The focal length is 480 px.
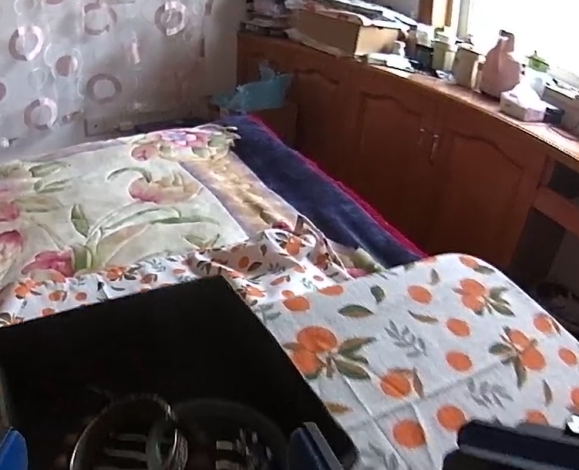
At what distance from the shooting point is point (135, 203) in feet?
3.211

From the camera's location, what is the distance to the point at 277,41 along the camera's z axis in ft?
6.369

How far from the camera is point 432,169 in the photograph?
1487 millimetres

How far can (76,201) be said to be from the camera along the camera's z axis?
0.962 meters

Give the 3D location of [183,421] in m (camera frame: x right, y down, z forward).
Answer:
(-0.048, 0.089, 0.210)

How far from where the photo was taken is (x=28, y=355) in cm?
20.2

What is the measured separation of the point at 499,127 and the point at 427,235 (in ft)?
1.510

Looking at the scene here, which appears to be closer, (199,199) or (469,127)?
(199,199)

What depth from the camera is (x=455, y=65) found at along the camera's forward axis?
64.40 inches

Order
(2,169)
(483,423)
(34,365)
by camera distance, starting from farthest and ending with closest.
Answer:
(2,169), (34,365), (483,423)

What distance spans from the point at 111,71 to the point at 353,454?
6.576 feet

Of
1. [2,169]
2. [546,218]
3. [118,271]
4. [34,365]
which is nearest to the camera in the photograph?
[34,365]

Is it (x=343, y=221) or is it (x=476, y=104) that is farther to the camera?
(x=476, y=104)

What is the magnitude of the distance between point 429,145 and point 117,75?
1.285 meters

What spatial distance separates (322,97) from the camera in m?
1.819

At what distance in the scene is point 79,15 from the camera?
5.450 ft

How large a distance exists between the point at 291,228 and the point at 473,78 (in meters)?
1.050

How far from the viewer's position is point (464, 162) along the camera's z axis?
1.382 meters

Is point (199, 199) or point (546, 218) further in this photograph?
point (546, 218)

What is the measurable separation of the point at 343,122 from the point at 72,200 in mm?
1111

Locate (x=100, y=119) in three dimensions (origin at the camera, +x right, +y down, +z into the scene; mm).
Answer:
(-796, -529, 1929)

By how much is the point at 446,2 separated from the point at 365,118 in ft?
2.362

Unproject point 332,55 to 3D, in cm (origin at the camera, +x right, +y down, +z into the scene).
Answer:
(19.3, -67.4, 171.3)
